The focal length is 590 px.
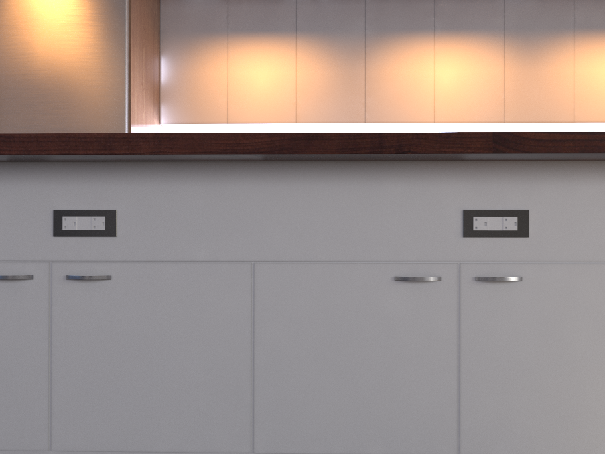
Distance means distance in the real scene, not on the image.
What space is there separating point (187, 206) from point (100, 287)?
30cm

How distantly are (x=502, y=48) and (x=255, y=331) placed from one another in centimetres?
336

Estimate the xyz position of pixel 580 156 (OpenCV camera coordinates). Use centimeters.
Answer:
(66, -17, 136)

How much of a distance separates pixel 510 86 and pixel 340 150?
3.13 metres

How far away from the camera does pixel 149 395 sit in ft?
4.92

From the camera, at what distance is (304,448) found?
1465 millimetres

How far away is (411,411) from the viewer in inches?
57.0

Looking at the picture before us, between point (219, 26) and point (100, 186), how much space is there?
3.01m

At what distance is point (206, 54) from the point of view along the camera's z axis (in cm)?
423

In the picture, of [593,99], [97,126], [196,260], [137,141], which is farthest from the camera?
[593,99]

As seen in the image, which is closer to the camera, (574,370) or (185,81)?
(574,370)

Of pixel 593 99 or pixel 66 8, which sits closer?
pixel 66 8

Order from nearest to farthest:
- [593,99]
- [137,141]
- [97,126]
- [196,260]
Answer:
[137,141] → [196,260] → [97,126] → [593,99]

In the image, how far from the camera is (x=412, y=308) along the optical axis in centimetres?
145

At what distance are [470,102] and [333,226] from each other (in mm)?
2956

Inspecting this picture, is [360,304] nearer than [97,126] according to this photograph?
Yes

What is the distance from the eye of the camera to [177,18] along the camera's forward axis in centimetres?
425

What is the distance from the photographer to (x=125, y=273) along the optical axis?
1.51 metres

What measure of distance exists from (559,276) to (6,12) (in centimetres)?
364

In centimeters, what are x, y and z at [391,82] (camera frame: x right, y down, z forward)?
(63, -101, 412)

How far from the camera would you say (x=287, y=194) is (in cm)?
148

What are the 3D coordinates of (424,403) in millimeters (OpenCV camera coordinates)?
(306, 440, 1445)

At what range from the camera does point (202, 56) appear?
13.9ft
